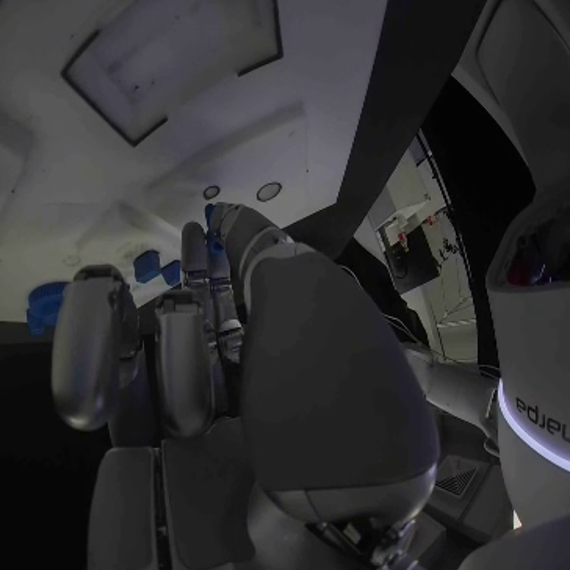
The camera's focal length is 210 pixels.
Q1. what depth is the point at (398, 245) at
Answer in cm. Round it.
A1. 165 cm

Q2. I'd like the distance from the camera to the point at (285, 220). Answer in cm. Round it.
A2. 24 cm

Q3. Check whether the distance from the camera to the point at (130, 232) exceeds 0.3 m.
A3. No

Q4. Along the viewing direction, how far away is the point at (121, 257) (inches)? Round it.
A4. 6 in

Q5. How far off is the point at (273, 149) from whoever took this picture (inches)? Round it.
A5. 5 in

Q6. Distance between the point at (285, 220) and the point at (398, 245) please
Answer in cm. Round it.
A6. 171 cm

